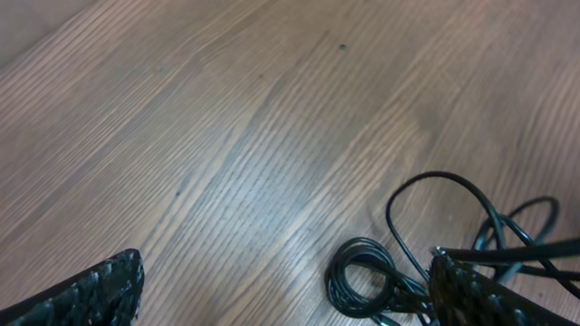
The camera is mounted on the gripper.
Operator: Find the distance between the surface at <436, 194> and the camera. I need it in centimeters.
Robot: 34.0 centimeters
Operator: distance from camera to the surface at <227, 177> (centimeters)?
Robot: 32.5 centimeters
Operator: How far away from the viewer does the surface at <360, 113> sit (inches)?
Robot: 14.3 inches
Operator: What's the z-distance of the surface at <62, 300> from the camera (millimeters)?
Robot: 63 millimeters
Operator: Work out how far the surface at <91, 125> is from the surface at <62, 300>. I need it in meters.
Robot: 0.328 meters
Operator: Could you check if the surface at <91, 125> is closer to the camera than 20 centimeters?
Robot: No
